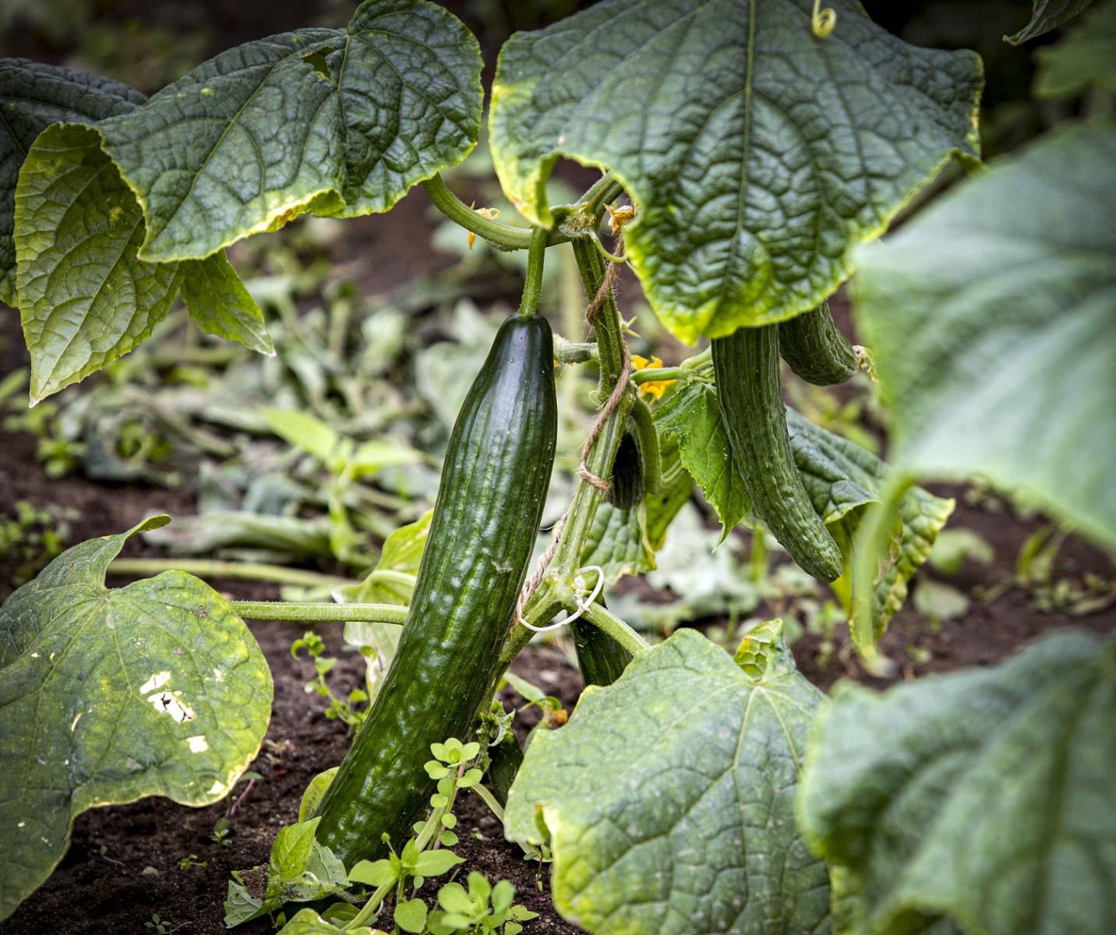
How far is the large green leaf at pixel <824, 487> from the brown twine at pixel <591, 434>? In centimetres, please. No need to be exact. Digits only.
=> 13
